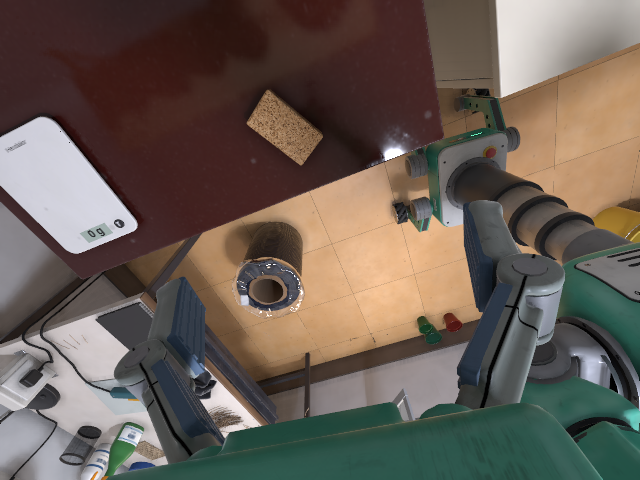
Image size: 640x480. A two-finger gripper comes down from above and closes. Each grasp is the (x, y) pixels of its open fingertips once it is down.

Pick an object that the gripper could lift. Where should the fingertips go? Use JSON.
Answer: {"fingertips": [[272, 148], [301, 105]]}

